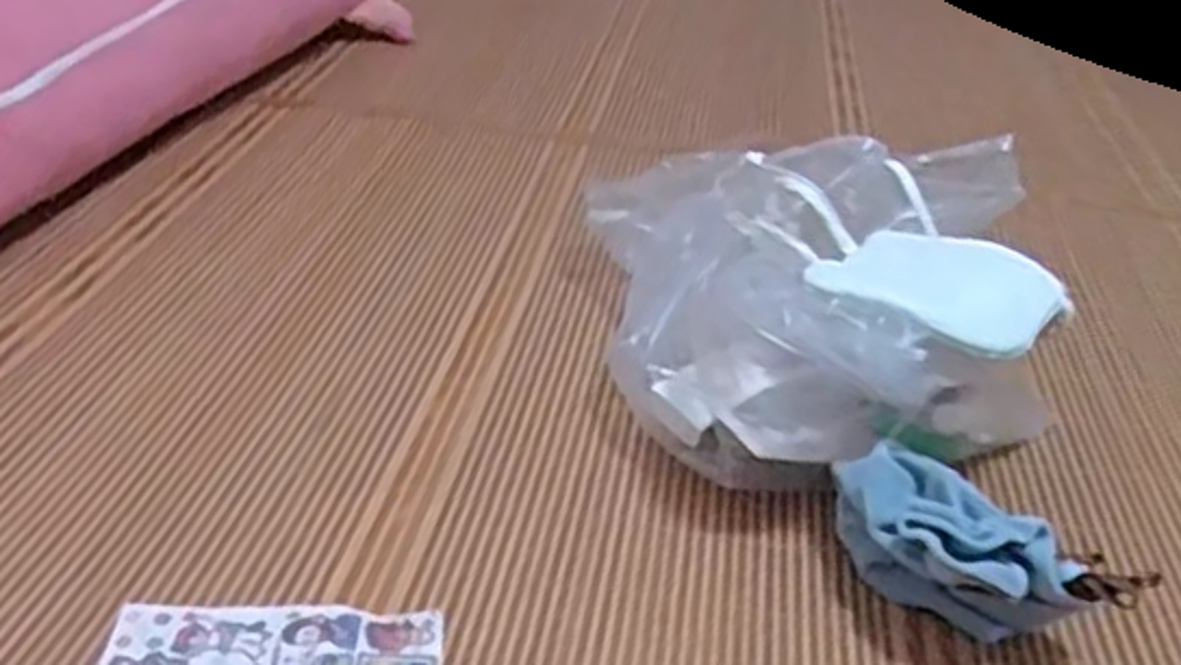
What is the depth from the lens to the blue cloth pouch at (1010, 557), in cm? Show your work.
Edge pixels: (841, 463), (1120, 606)
Physical size across the line of sight ≈ 14.0 cm
Size in pixels = √((1120 − 841)² + (606 − 463)²) = 314 px
Focal length ≈ 1230 px
Distance = focal length × physical size ÷ size in pixels = 1230 × 14.0 ÷ 314 = 54.8 cm
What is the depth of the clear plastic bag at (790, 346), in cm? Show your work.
Edge pixels: (608, 365), (1028, 365)
Physical size across the line of sight ≈ 24.8 cm
Size in pixels = 1028 − 608 = 420 px
Distance = focal length × physical size ÷ size in pixels = 1230 × 24.8 ÷ 420 = 72.6 cm
